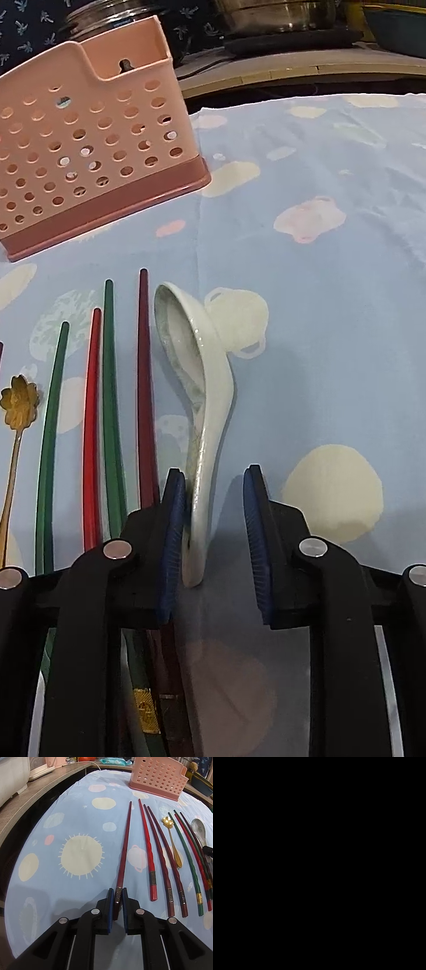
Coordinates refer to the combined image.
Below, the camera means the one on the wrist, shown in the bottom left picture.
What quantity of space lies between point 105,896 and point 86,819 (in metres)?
0.138

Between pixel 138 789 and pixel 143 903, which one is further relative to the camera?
pixel 138 789

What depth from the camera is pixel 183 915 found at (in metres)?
0.105

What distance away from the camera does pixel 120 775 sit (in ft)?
1.085

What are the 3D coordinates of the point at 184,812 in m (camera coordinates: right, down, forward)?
(0.229, -0.155, 0.224)

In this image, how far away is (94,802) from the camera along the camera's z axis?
206 millimetres

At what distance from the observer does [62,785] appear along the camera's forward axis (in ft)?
0.864

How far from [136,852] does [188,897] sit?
0.354 feet

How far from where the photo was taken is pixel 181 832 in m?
0.180

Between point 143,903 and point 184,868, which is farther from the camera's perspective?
point 184,868

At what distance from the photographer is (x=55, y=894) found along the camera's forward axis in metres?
0.118

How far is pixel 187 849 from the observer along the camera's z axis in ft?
0.505

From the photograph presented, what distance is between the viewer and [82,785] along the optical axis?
10.00 inches

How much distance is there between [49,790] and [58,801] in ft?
0.230

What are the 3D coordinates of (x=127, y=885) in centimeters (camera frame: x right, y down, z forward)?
(2.6, 2.7, 12.7)

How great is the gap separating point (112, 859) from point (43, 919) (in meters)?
0.123

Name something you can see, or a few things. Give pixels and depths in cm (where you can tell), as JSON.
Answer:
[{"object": "wooden counter", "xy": [14, 809]}, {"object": "gold flower spoon", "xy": [170, 838], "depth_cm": 16.9}, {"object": "dark red chopstick", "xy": [124, 848], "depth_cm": 15.2}]

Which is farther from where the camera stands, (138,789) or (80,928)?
(138,789)
